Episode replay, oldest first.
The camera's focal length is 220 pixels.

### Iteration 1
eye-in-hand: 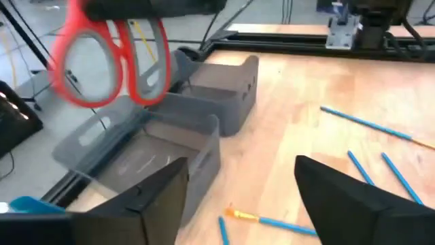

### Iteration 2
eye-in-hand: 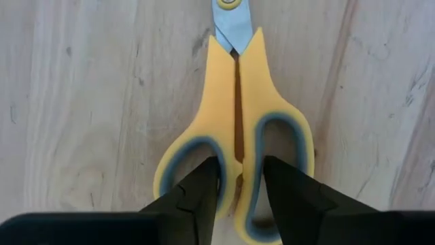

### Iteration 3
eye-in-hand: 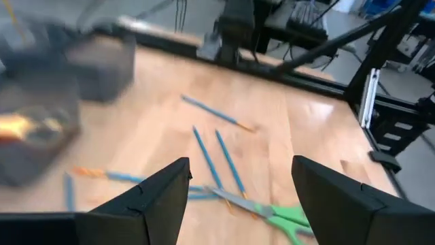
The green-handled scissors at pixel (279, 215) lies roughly 221 millimeters from the fingertips.
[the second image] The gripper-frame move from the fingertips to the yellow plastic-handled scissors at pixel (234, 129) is 4 millimeters to the left, 20 millimeters up and 6 millimeters back.
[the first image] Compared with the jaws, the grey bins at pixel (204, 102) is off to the left.
